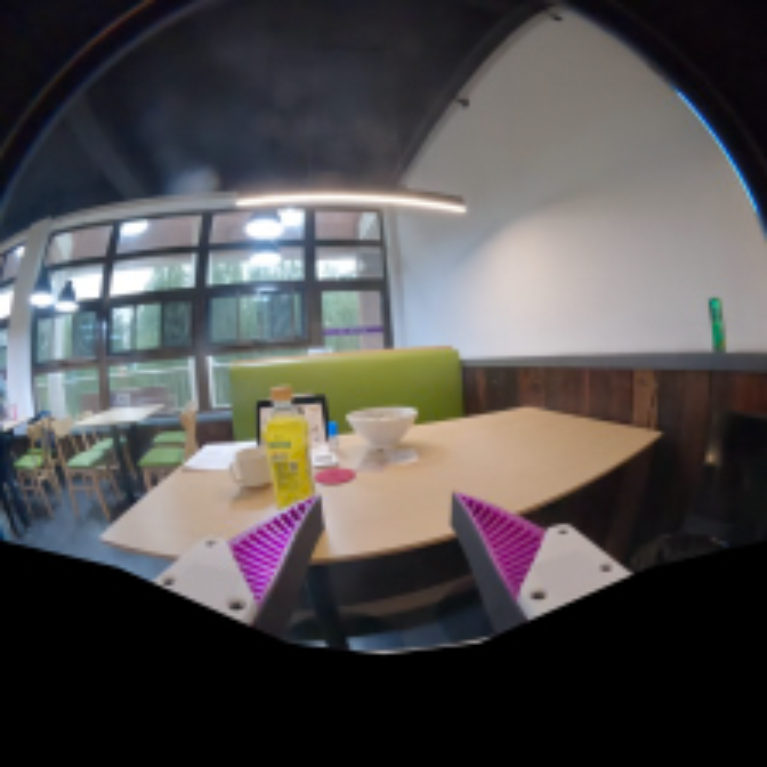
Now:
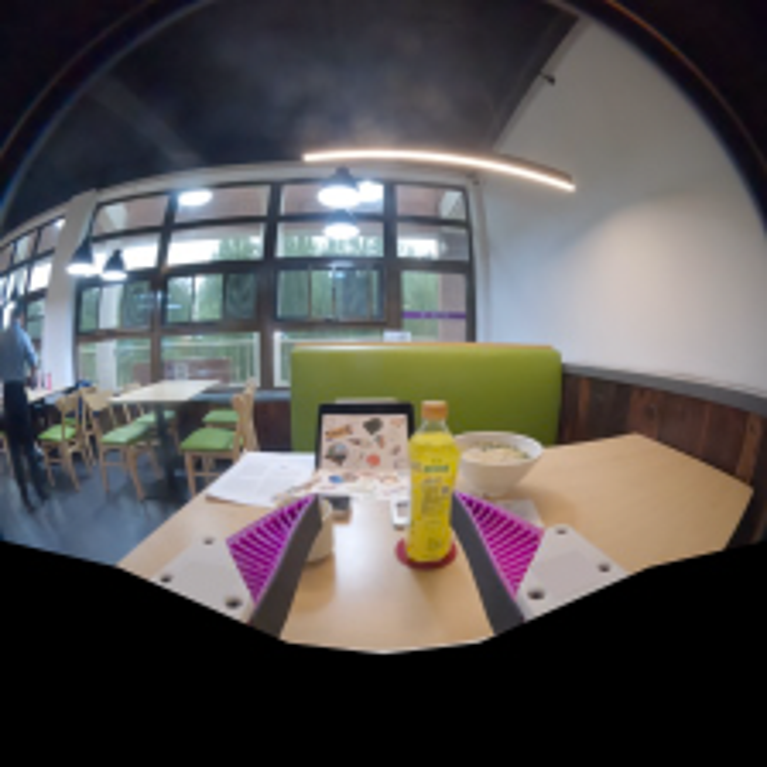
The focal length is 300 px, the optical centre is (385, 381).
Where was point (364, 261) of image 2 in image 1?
[287, 285]
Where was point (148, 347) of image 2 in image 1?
[96, 377]
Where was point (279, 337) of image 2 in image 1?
[211, 361]
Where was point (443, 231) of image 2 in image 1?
[360, 251]
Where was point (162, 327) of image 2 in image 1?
[108, 357]
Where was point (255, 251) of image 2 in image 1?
[187, 280]
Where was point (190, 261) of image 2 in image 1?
[129, 292]
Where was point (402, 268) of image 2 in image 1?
[322, 289]
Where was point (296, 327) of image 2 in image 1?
[227, 350]
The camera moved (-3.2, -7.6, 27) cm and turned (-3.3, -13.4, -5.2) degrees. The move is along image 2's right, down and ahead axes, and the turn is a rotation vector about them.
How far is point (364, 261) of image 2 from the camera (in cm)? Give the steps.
Same point in image 1: (287, 285)
Lens distortion: too large to triangulate
Depth by eye ≈ 301.3 cm
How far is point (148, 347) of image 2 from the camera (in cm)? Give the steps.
Same point in image 1: (96, 377)
Lens distortion: too large to triangulate
Depth by eye ≈ 264.4 cm
